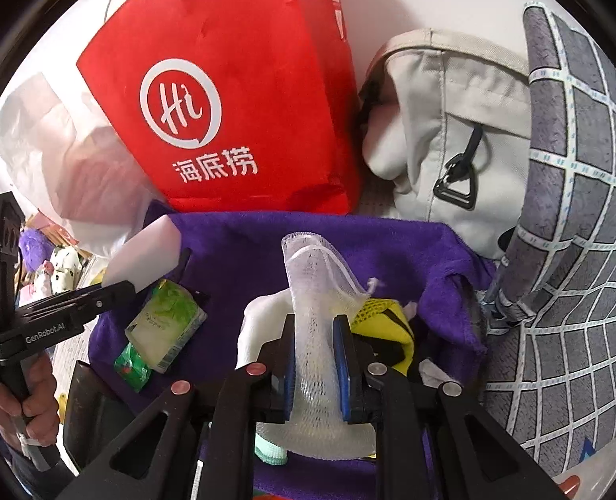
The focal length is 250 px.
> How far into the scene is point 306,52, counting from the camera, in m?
0.108 m.
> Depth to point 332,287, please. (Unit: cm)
12.8 cm.
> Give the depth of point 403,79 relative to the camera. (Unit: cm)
12.2 cm.
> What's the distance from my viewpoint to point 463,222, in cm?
15.8 cm.
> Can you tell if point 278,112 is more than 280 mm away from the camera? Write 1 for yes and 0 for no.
0
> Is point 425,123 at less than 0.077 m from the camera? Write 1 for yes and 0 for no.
0
